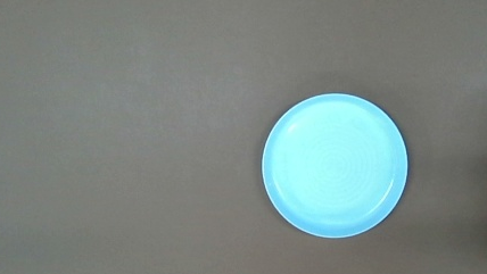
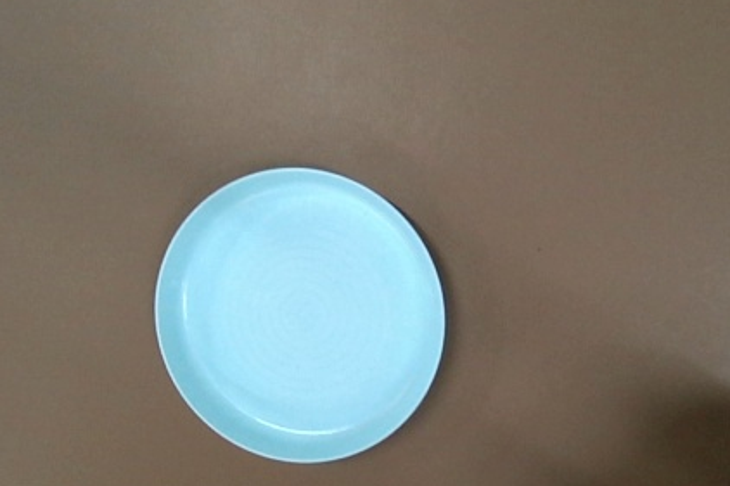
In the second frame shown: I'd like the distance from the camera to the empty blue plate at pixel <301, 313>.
Around 43.3 centimeters
